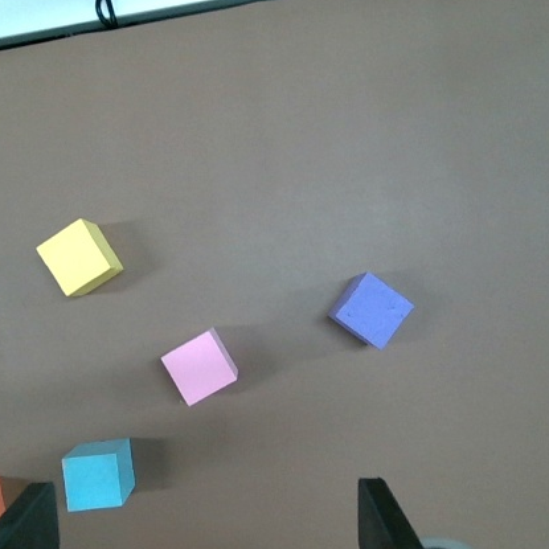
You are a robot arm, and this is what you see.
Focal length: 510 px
<question>To crop away whatever lies beyond the pink block at [200, 367], on the side opposite the yellow cube at [78, 257], which edge of the image would you trim, left or right?
A) left
B) right</question>
<answer>B)</answer>
<question>Which way, right or left in the camera's view, would the pink block at [200, 367] move if kicked on the side turned away from the yellow cube at [78, 257]?
A) left
B) right</question>
<answer>A)</answer>
<question>If a banner gradually covered the image from the top down, which of the yellow cube at [78, 257] or the pink block at [200, 367] would be hidden first?
A) the yellow cube
B) the pink block</question>
<answer>A)</answer>
